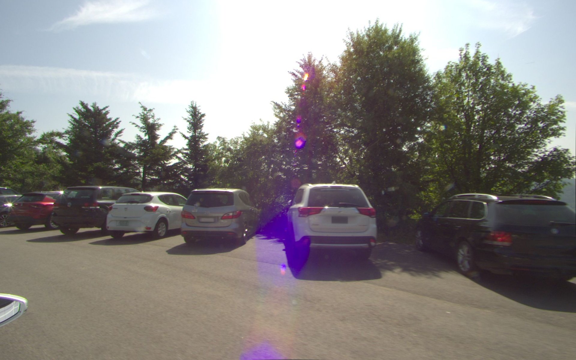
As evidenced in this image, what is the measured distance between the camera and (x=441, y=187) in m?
13.0

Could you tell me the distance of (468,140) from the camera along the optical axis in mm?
13256

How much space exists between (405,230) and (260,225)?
5413mm

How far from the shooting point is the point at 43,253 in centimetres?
703

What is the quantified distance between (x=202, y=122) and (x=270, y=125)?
37.6 feet

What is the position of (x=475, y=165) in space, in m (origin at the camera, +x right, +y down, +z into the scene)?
(8.46, -0.87, 13.31)

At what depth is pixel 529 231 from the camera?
4427mm

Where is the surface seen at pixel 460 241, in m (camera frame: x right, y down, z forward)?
(3.35, 1.04, 5.75)

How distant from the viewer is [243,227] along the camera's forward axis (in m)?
8.39

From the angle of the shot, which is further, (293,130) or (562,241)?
(293,130)

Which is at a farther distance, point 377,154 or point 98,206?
point 377,154

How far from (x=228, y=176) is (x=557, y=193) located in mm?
14740

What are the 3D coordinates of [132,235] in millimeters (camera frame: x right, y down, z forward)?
(-5458, 1677, 10297)

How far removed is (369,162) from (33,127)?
92.7ft

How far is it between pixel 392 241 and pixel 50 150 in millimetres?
25435

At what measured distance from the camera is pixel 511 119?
13232 millimetres

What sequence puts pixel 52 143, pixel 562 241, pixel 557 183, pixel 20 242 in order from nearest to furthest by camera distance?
pixel 562 241 → pixel 20 242 → pixel 557 183 → pixel 52 143

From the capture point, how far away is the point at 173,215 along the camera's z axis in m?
10.2

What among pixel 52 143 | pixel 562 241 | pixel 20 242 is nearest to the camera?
pixel 562 241

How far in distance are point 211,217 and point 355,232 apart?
396 cm

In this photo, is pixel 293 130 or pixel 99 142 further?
pixel 99 142

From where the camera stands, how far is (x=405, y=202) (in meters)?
11.4

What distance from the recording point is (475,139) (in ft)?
44.5
